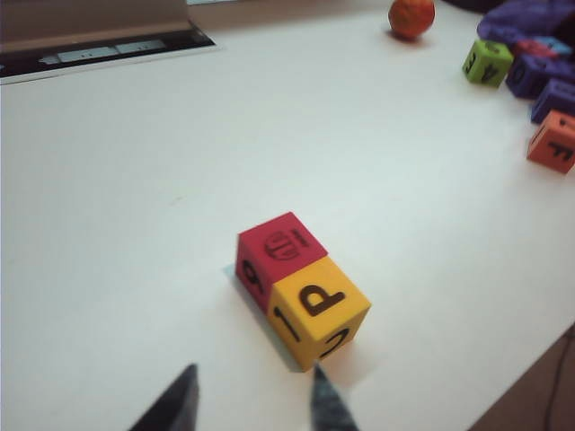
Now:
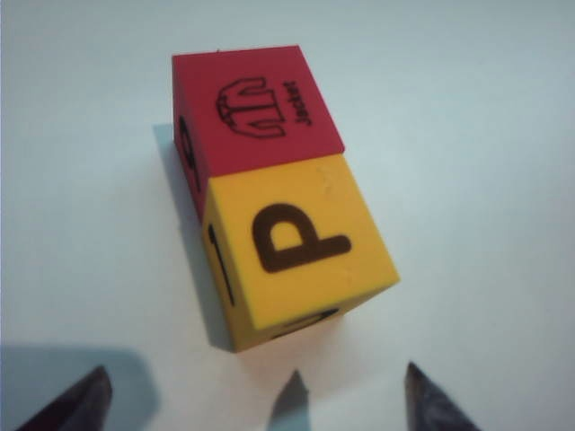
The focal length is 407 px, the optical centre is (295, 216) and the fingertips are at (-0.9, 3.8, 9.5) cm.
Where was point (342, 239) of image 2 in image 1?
[339, 294]
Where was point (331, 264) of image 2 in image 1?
[338, 305]
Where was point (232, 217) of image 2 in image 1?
[289, 296]
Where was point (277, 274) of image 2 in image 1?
[316, 316]
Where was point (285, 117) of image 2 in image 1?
[296, 246]
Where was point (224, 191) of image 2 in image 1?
[282, 286]
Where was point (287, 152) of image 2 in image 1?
[303, 261]
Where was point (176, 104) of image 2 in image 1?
[240, 255]
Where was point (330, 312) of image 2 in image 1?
[344, 331]
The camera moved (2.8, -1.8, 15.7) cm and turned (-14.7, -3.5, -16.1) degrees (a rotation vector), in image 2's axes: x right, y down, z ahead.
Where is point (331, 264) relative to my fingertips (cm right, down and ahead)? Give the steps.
In image 1: (338, 305)
Lens distortion: small
Corrected for the turn = (338, 305) rotated by (14.7, 3.5, 16.1) degrees = (350, 212)
Disparity in y = 212 − 264 = -52 px
Pixels from centre = 212 − 216 = -4 px
Depth = (focal length × move down − pixels from centre × move ahead) / disparity = (407 × (-1.8) − (-4) × 15.7) / (-52) = (-732.6 − (-62.8)) / (-52) = -669.8 / (-52) = 12.9 cm
Right of the camera = (x − centre x) × depth / focal length = (331 − 295) × 12.9 / 407 = 1.1 cm
Down from the camera = (y − centre y) × depth / focal length = (264 − 216) × 12.9 / 407 = 1.5 cm
From the fingertips = (right, down, depth) − fingertips = (1.1, 1.5, 12.9) − (-0.9, 3.8, 9.5) = (2.0, -2.3, 3.4) cm
Would the fingertips close on that exact spot? no
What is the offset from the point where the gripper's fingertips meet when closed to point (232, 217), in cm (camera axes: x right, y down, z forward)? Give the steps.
In image 1: (289, 296)
Lens distortion: small
Corrected for the turn = (289, 296) rotated by (14.7, 3.5, 16.1) degrees = (306, 191)
Disparity in x = 306 − 232 = 74 px
Pixels from centre = 306 − 295 = 11 px
Depth = (focal length × move right − pixels from centre × move ahead) / disparity = (407 × 2.8 − 11 × 15.7) / 74 = (1139.6 − 172.7) / 74 = 966.9 / 74 = 13.1 cm
Right of the camera = (x − centre x) × depth / focal length = (232 − 295) × 13.1 / 407 = -2.0 cm
Down from the camera = (y − centre y) × depth / focal length = (217 − 216) × 13.1 / 407 = 0.0 cm
From the fingertips = (right, down, depth) − fingertips = (-2.0, 0.0, 13.1) − (-0.9, 3.8, 9.5) = (-1.1, -3.8, 3.6) cm
Would the fingertips close on that exact spot? no
